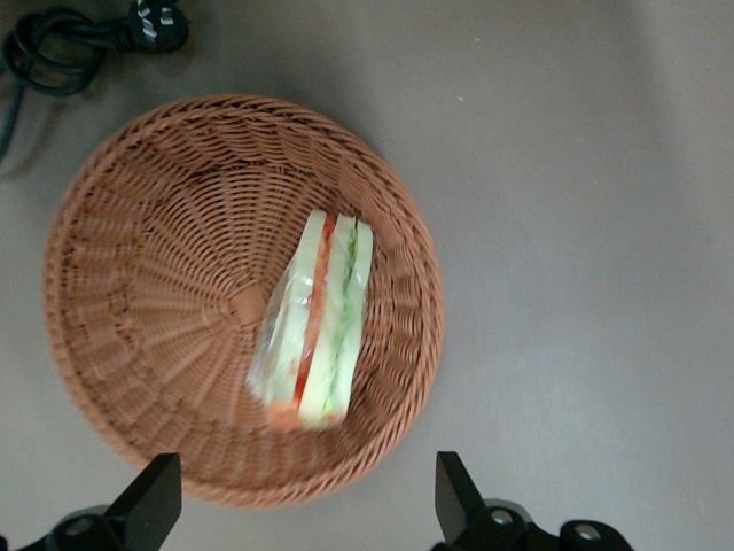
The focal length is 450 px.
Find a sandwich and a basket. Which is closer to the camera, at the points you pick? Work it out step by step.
Sandwich: at (313, 323), depth ≈ 28.4 cm
Basket: at (137, 277), depth ≈ 33.7 cm
Compare the depths: 28.4 < 33.7
Closer: sandwich
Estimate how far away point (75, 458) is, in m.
0.394
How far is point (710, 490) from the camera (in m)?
0.342
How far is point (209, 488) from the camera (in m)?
0.322
